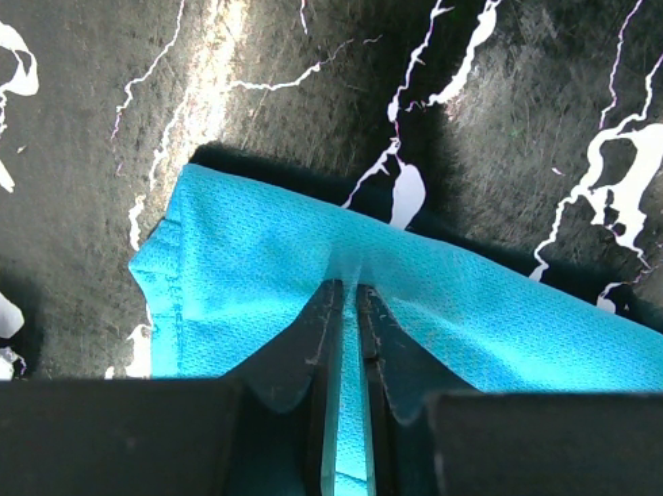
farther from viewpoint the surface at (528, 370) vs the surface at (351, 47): surface at (528, 370)
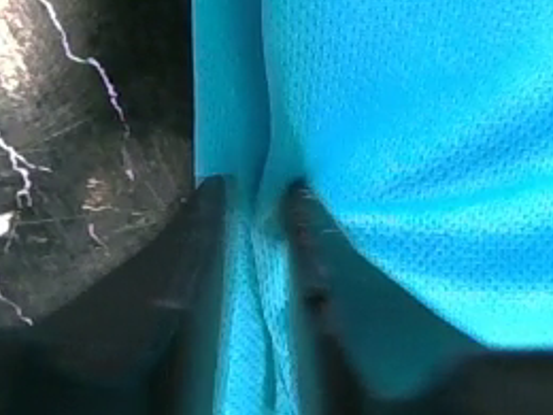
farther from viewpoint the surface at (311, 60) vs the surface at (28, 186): surface at (28, 186)
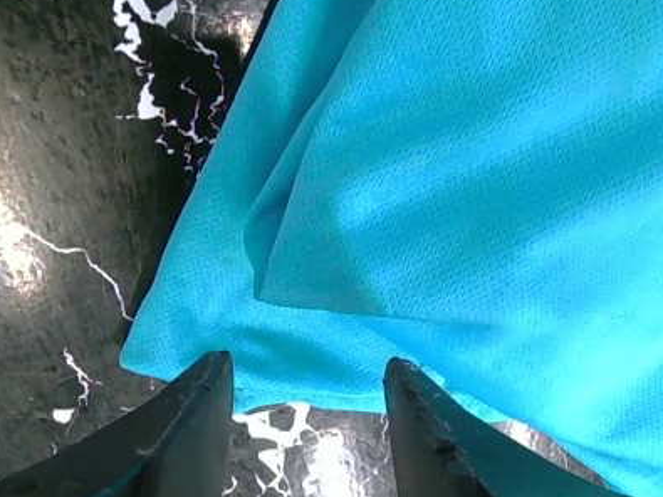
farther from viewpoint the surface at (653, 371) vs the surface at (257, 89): surface at (653, 371)
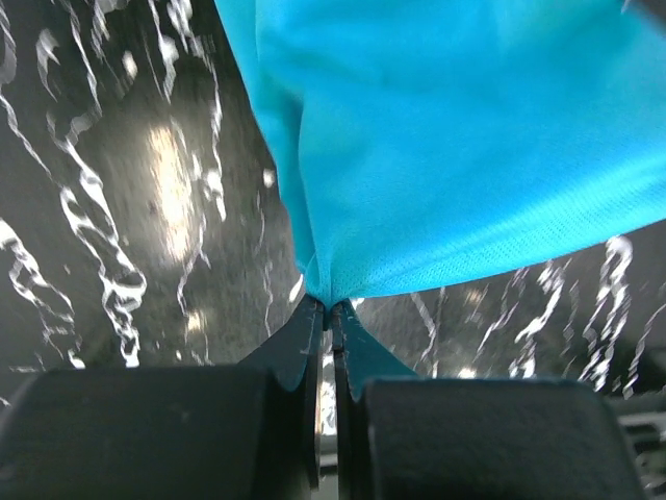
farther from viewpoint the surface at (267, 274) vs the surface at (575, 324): surface at (575, 324)
